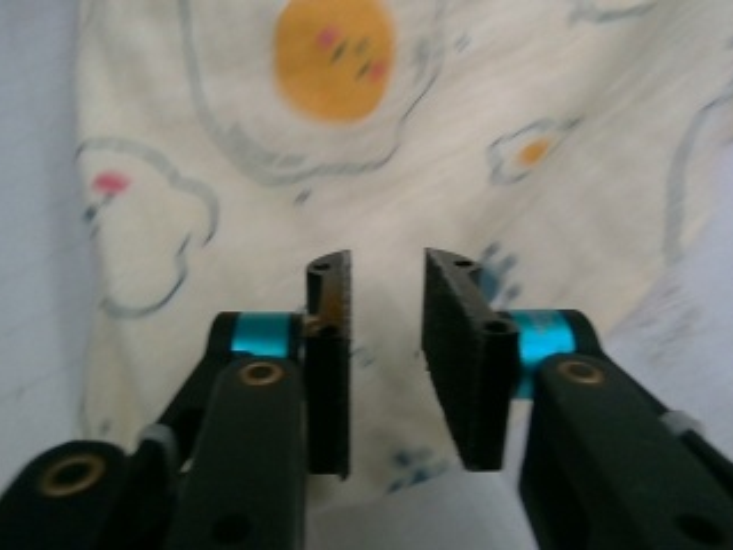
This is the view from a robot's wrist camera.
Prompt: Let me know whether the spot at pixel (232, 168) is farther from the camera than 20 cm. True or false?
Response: false

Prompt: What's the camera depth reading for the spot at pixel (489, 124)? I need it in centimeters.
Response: 14.2 cm

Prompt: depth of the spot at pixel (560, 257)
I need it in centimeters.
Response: 13.3 cm

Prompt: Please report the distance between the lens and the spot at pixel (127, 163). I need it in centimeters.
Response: 14.4 cm

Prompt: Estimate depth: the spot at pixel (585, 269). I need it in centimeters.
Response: 13.6 cm

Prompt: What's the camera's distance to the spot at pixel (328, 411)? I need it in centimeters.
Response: 7.3 cm

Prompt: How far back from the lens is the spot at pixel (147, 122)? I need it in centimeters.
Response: 15.3 cm

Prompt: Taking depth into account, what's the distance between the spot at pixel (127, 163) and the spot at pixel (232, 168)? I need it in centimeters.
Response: 3.3 cm

